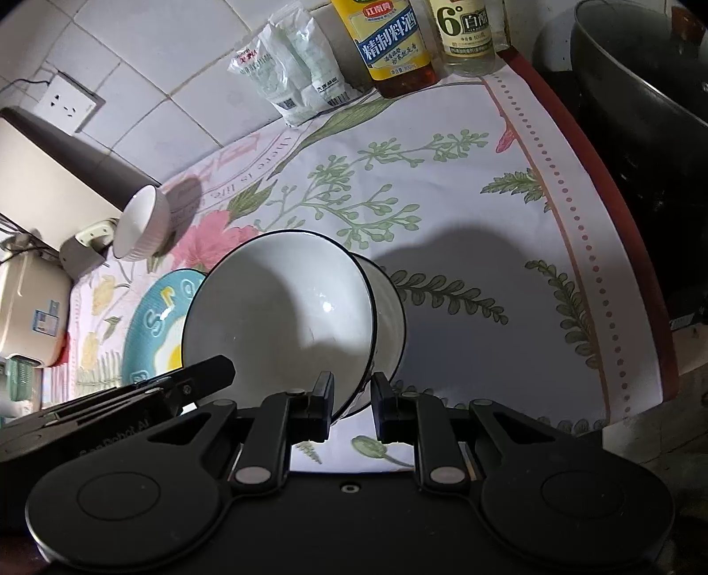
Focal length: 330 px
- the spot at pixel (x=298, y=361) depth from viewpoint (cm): 19.0
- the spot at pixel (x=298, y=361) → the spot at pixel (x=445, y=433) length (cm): 12.7
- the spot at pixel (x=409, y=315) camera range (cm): 26.4
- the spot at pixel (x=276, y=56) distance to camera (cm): 29.2
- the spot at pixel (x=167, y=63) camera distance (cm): 28.5
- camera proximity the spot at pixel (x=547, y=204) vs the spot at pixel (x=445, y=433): spot at pixel (x=445, y=433)
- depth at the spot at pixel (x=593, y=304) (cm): 20.6
